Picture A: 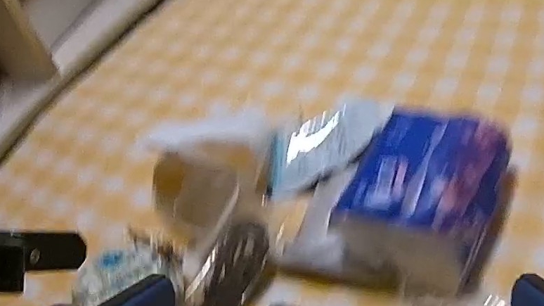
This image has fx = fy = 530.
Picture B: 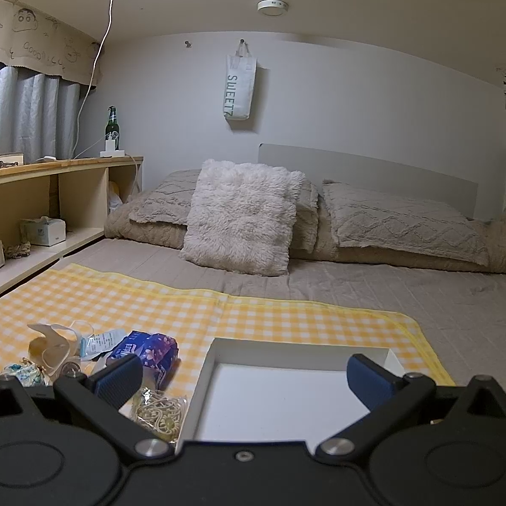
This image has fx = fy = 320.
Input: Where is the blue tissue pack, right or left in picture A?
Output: right
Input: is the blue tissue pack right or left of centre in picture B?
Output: left
